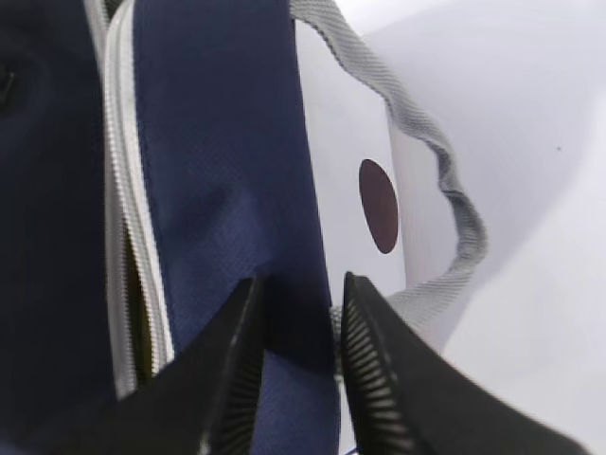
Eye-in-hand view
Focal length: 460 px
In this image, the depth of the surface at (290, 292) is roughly 119 mm.
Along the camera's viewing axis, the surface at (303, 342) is 118 mm out.
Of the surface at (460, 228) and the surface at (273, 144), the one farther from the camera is the surface at (460, 228).
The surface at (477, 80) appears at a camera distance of 309 mm.
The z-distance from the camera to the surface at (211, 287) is 120 mm.
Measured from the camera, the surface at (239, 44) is 125 mm away.
